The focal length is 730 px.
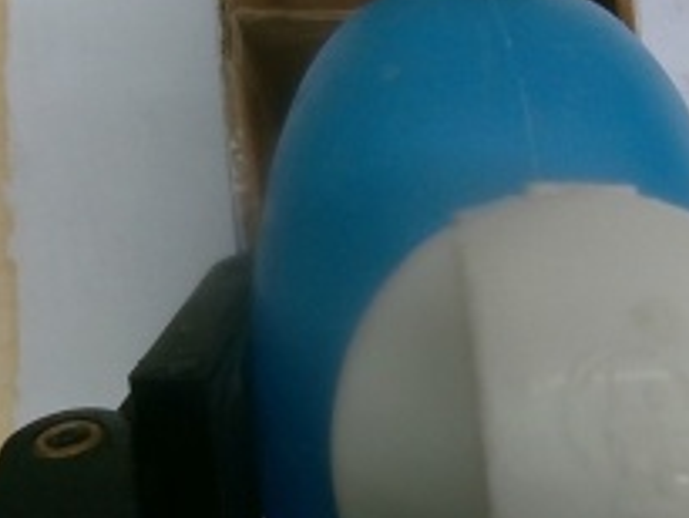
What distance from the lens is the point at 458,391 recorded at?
0.185 ft

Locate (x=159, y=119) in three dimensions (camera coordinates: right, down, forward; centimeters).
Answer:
(-8.6, -6.5, 35.0)

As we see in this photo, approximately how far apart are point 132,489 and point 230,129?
0.12 meters

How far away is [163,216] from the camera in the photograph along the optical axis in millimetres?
349

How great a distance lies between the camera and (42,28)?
356mm

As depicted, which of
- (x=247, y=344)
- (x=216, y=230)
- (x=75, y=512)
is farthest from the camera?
(x=216, y=230)

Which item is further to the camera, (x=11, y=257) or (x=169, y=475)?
(x=11, y=257)

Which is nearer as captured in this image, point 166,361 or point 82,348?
point 166,361

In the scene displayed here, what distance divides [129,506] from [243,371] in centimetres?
2.1

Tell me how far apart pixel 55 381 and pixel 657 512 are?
1.129 ft

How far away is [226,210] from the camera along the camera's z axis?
0.35 meters

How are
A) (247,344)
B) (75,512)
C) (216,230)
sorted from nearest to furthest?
(75,512)
(247,344)
(216,230)

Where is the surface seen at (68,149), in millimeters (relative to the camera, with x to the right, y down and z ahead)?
(-128, -51, 354)

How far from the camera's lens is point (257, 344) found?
0.273ft

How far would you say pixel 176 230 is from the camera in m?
0.35

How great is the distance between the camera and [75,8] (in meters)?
0.35

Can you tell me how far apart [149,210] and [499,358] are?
12.35 inches

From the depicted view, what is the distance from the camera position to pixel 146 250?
0.35 m

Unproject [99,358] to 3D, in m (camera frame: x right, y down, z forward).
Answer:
(-0.113, 0.046, 0.351)

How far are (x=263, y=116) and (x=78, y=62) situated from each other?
0.630 feet

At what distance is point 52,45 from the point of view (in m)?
0.36

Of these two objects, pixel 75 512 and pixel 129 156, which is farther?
pixel 129 156

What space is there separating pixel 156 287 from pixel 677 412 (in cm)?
31.8
